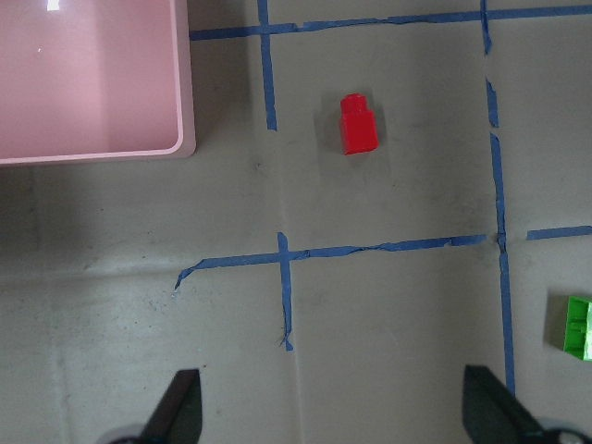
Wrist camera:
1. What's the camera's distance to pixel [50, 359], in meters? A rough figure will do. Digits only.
0.45
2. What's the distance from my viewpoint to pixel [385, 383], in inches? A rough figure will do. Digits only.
18
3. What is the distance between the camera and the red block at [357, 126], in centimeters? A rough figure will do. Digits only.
43
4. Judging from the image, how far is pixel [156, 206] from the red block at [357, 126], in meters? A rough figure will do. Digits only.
0.22
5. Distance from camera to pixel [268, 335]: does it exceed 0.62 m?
No
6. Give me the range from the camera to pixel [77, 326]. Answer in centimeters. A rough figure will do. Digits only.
45
